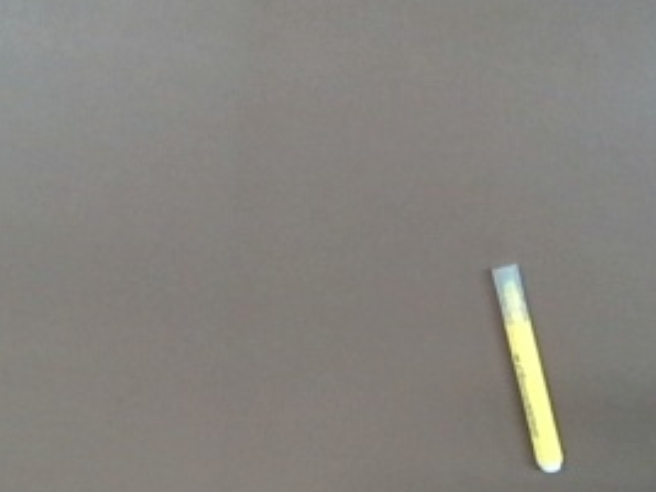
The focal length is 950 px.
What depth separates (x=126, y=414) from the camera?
591mm

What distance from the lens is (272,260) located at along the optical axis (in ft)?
1.916

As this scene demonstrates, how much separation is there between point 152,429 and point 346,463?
12.4cm

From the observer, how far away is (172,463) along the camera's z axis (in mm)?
595

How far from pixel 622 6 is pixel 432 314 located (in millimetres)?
216

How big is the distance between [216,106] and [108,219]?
3.77 inches

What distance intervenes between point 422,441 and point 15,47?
13.75 inches

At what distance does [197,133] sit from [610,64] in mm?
251

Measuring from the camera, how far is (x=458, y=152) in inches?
22.88

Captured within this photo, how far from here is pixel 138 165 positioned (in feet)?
1.887

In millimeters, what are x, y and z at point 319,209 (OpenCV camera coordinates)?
(-6, -22, 582)

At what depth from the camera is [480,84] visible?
0.577 meters

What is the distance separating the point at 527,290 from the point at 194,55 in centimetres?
24.9

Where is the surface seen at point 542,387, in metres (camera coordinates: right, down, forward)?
(0.132, 0.089, 0.597)

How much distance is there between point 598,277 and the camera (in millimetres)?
592

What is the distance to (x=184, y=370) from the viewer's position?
0.589 m

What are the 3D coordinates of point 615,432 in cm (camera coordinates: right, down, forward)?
(18.0, 11.7, 60.3)

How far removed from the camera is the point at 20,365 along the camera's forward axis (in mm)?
586
